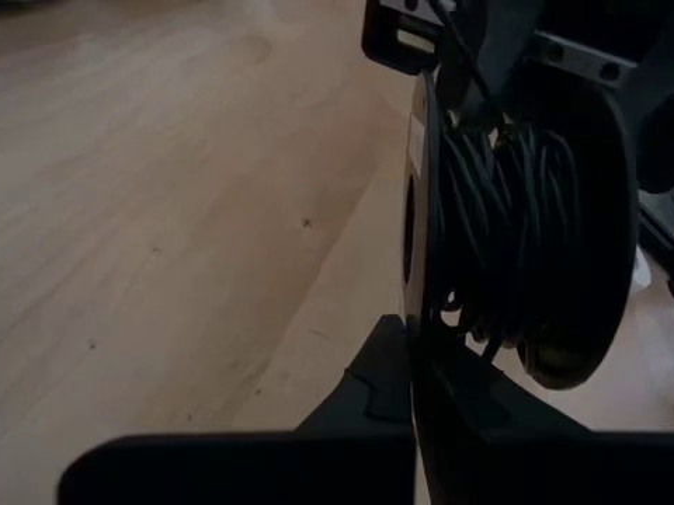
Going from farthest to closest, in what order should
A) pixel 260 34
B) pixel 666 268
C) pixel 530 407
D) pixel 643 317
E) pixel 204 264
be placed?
1. pixel 666 268
2. pixel 643 317
3. pixel 260 34
4. pixel 204 264
5. pixel 530 407

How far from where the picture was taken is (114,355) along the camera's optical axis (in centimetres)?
13.2

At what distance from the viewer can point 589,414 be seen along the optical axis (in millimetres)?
256

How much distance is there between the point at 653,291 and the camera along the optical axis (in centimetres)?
46.2

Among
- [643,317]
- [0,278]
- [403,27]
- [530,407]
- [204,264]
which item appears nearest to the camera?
[530,407]

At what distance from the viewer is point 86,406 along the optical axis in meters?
0.121

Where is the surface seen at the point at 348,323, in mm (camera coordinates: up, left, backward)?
(-30, -5, -191)

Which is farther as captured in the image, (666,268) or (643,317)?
(666,268)

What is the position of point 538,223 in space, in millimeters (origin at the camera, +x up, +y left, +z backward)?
(6, -43, -93)

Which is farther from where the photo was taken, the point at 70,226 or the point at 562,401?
the point at 562,401

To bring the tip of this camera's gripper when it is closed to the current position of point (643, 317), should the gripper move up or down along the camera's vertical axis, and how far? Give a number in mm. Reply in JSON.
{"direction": "down", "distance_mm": 41}

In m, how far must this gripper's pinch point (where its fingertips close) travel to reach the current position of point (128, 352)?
0.082

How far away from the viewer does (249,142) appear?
0.218 m

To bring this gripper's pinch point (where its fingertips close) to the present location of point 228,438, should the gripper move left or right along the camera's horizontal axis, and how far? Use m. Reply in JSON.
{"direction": "left", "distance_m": 0.027}

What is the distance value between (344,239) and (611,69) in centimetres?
12.8

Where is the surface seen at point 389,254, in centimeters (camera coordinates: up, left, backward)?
(-0.1, -2.7, -23.3)

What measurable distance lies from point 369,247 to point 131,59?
0.442 feet

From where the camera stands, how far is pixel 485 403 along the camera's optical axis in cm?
6.3

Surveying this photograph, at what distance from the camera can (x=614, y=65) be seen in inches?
6.11

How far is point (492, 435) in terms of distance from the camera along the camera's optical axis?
5.5cm

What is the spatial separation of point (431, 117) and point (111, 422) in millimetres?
111

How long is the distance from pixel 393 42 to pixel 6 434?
19.1 centimetres

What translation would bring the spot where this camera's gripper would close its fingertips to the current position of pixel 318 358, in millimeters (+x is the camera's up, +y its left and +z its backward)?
(-20, 25, -63)

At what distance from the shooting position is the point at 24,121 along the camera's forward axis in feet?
0.513

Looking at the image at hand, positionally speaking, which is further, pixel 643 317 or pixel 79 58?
pixel 643 317

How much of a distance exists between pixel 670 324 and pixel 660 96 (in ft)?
1.316

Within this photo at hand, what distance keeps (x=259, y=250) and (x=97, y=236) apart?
0.057 m
